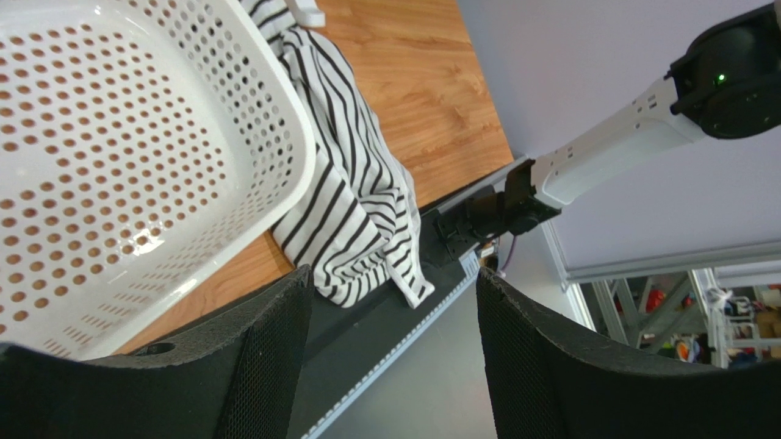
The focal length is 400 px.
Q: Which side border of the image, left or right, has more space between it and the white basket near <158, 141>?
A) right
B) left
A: A)
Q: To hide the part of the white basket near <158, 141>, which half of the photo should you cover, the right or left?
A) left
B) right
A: A)
